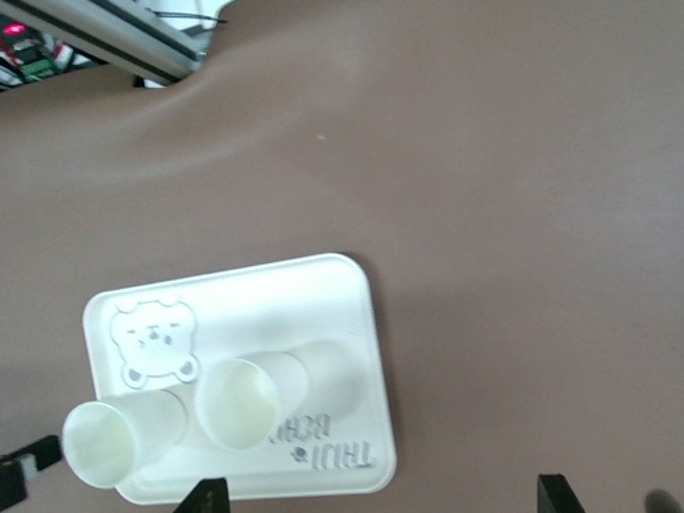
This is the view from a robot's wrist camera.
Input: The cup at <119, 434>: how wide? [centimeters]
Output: Approx. 6.7 cm
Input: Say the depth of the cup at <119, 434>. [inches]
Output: Approx. 18.0 in
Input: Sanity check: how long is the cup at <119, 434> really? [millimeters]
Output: Approx. 107 mm
